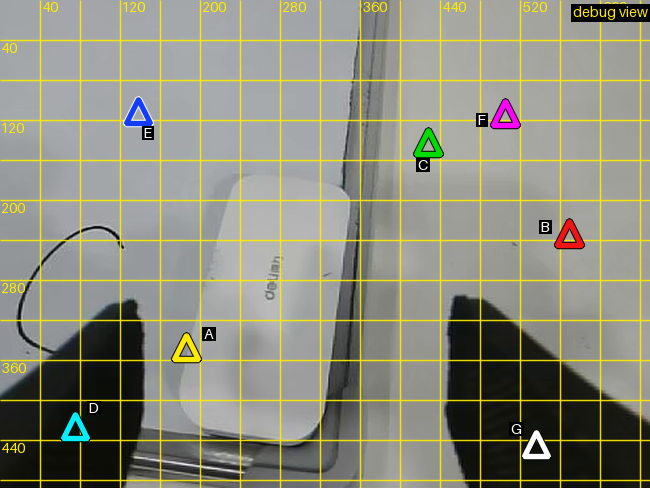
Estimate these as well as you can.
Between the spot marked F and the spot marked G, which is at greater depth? the spot marked F
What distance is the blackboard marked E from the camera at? 39.1 cm
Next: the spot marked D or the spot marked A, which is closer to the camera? the spot marked D
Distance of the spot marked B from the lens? 37.4 cm
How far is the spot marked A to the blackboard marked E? 15.9 cm
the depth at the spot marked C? 40.3 cm
